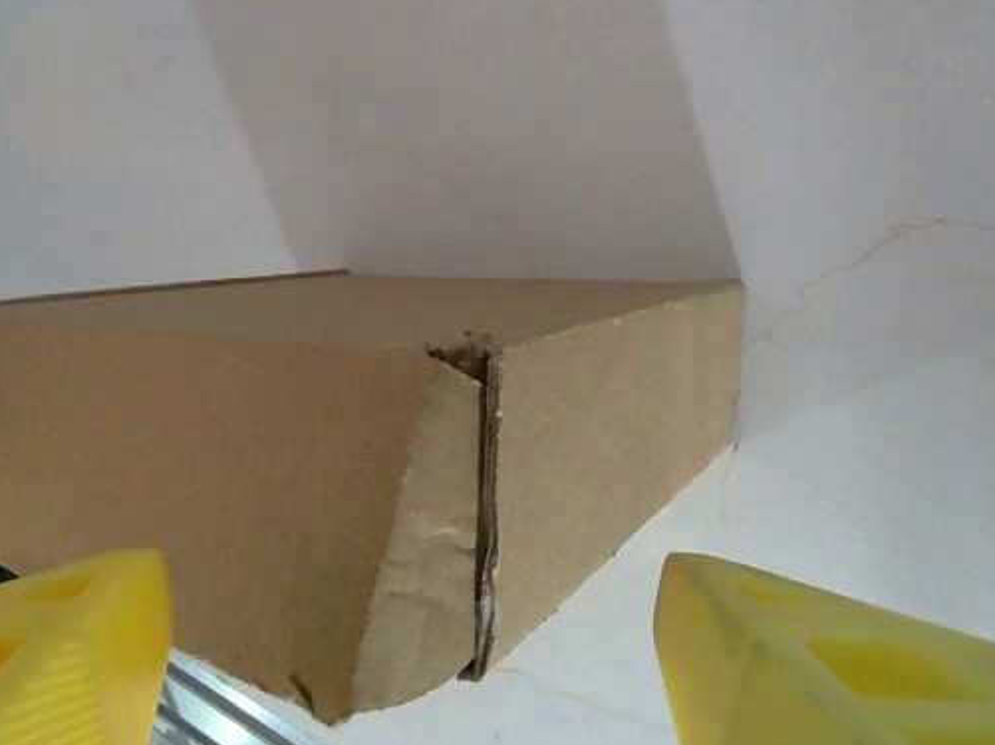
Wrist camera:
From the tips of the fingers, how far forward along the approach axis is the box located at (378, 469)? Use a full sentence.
The remaining forward travel before the fingers are even with the box is 1.3 cm.
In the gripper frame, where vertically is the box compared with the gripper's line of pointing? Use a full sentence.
The TCP, moving up or down in the tool frame to center on the box, needs to go 0.7 cm up.
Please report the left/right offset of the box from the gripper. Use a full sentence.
To be in line with the box, the fingertips should slide 0.5 cm left.
